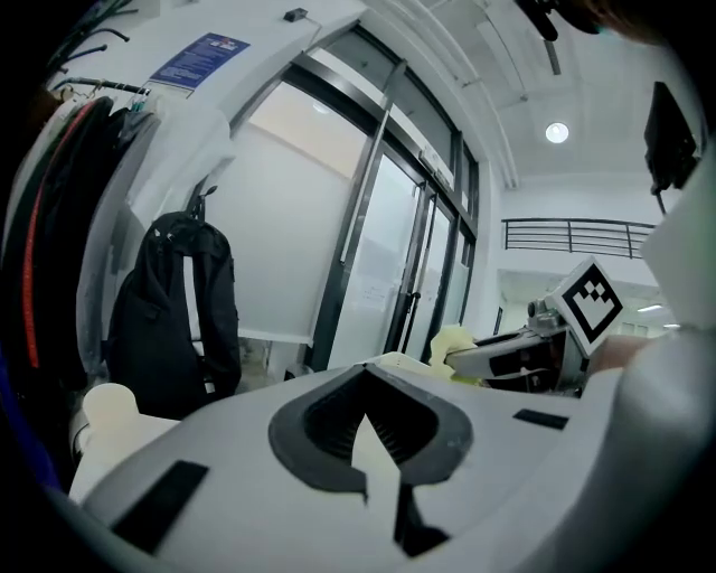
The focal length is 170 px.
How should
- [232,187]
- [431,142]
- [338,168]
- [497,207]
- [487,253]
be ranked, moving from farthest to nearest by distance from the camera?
[497,207]
[487,253]
[431,142]
[338,168]
[232,187]

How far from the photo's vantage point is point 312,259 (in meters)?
1.071

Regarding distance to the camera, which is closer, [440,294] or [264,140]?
[264,140]

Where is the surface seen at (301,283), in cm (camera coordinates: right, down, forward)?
(-37.9, 0.7, 104.5)

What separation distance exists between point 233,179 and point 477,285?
135.31 inches

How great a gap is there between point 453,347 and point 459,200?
2.706 m

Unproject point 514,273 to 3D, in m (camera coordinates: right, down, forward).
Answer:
(3.526, -0.207, 3.082)

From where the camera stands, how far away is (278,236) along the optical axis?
36.53 inches

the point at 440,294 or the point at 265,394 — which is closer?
the point at 265,394

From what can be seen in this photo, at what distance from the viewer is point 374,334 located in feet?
4.806

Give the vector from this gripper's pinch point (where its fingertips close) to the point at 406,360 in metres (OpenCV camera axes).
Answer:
(0.128, 0.179, 0.352)

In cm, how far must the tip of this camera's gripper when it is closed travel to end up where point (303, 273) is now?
101.5

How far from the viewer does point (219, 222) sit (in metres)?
0.726

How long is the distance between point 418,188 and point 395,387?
2013mm

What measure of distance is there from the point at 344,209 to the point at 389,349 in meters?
1.305

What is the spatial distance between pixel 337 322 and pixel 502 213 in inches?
183.71

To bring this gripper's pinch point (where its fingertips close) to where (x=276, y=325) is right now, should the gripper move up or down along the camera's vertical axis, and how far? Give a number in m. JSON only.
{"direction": "down", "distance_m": 0.215}

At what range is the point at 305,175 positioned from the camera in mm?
973

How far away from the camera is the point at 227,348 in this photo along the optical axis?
34.2 centimetres

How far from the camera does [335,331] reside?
117.3 centimetres

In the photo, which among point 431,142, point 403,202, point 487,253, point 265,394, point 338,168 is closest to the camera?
point 265,394

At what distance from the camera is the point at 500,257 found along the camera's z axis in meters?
3.175

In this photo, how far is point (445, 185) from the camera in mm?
1830

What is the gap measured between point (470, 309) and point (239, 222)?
10.773 feet

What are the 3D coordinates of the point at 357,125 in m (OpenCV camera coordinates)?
(-0.028, -1.356, 1.142)

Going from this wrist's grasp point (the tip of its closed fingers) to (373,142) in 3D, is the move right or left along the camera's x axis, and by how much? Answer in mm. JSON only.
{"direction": "right", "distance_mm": 95}

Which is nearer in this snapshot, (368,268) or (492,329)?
(368,268)
